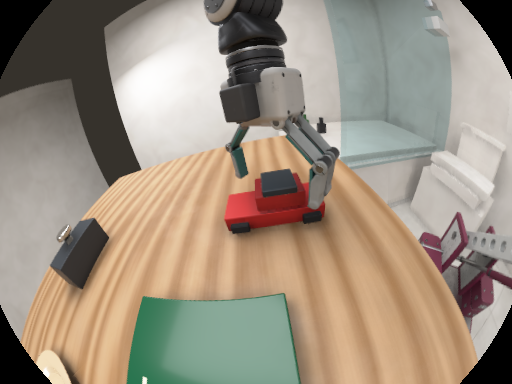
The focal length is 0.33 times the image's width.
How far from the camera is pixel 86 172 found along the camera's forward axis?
203.2 centimetres

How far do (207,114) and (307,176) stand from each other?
178.2 centimetres

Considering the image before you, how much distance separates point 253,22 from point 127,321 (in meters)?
0.35

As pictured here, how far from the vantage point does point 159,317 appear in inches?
4.58

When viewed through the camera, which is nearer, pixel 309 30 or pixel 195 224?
pixel 195 224

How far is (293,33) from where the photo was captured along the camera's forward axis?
4.108 feet

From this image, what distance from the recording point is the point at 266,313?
117 millimetres

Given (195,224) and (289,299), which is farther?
(195,224)

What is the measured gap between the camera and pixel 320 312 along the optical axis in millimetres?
124

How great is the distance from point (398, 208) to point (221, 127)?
202.8 cm

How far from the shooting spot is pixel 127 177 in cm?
58.2

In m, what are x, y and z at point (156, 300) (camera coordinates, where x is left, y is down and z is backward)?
(0.107, 0.117, -0.133)

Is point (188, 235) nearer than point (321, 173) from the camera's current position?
No

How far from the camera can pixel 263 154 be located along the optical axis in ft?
1.51

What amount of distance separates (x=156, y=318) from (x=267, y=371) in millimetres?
117

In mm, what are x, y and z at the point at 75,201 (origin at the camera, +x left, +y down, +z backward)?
(3138, 165, -1712)

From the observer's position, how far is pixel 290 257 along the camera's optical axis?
0.19 metres

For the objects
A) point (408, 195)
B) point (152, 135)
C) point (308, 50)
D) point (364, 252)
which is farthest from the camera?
point (152, 135)

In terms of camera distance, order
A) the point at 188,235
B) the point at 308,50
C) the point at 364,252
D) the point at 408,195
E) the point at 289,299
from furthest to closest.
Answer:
1. the point at 308,50
2. the point at 408,195
3. the point at 188,235
4. the point at 364,252
5. the point at 289,299

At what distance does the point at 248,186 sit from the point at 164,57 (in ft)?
6.76

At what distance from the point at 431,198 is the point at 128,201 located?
177.0 centimetres

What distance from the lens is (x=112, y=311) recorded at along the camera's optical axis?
130mm

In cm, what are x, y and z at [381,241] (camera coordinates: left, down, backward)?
(-16.1, 6.3, -16.8)
